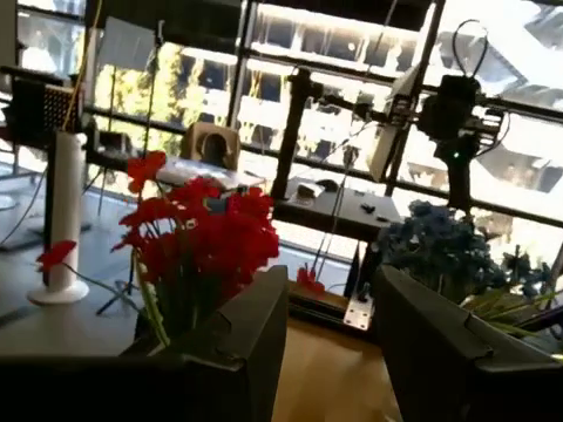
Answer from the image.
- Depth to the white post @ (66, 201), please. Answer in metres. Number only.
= 2.149
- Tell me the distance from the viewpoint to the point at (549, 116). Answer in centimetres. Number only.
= 323.1
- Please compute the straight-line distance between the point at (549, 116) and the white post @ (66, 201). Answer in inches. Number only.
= 149.8
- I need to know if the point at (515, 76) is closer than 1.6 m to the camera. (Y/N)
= N.
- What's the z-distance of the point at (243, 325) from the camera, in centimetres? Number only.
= 7.0
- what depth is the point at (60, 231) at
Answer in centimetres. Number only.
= 218.6
